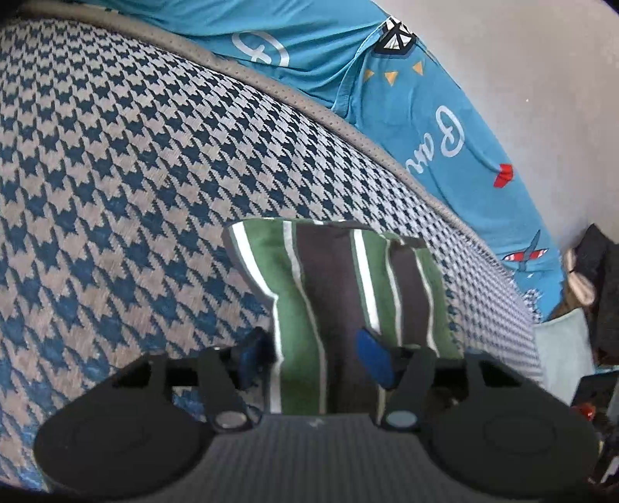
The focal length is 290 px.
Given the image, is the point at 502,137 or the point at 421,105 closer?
the point at 421,105

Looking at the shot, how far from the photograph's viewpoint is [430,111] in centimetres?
35.7

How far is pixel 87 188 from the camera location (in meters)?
0.125

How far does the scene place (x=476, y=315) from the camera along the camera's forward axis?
393mm

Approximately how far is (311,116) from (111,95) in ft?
0.767

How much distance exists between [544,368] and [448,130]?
2.143 ft

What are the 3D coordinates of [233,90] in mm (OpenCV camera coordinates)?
(-86, -182, 249)

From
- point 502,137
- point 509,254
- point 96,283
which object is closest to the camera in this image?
point 96,283

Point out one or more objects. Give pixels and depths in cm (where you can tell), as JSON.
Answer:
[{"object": "houndstooth mat", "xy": [116, 186], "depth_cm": 13.8}, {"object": "striped garment", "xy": [337, 294]}]

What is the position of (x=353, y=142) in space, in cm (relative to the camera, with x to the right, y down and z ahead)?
(4.9, -16.5, 35.5)

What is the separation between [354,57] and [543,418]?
0.385 metres

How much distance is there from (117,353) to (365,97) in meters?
0.382

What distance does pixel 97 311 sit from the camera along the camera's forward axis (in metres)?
0.109

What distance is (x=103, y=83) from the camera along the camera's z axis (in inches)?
5.89

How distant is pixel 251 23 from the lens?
9.34 inches

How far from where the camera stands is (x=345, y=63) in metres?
0.295

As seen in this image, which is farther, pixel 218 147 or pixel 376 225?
pixel 376 225

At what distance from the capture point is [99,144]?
13.7 cm
